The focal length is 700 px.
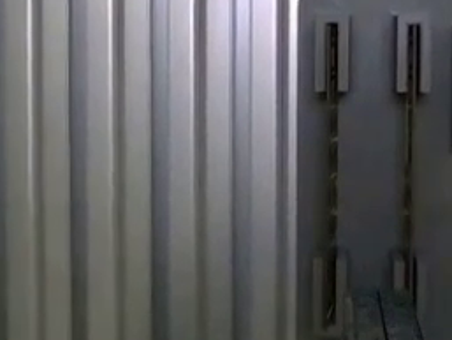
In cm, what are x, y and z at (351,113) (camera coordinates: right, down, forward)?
(5.8, -2.6, 31.9)

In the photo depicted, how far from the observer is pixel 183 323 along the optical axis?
35.2cm

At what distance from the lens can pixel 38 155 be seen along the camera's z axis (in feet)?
1.155

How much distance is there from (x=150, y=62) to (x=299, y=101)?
2.91 inches

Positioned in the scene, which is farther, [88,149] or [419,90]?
[88,149]

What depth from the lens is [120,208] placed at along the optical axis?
34.9cm

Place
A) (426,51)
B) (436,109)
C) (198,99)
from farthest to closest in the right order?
(198,99) > (436,109) > (426,51)

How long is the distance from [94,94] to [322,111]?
0.361 feet

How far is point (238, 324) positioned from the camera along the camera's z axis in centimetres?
34.7

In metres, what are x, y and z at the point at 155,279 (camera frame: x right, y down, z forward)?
(-0.033, 0.052, 0.351)

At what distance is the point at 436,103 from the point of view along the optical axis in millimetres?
310

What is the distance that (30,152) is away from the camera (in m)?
0.352

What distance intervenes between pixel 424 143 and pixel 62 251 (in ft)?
0.597

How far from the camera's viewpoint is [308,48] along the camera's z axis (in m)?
0.318

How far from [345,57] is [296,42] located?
3.4 cm

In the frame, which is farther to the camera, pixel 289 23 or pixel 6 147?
pixel 6 147

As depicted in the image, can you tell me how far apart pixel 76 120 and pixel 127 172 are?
0.035m

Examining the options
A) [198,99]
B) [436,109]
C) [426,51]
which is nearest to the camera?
[426,51]

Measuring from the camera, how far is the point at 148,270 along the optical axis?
1.152ft

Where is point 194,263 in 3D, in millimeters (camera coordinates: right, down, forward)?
(-14, 44, 347)

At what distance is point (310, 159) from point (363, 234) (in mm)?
43

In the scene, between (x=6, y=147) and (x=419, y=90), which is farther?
(x=6, y=147)

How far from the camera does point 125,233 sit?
1.150 ft
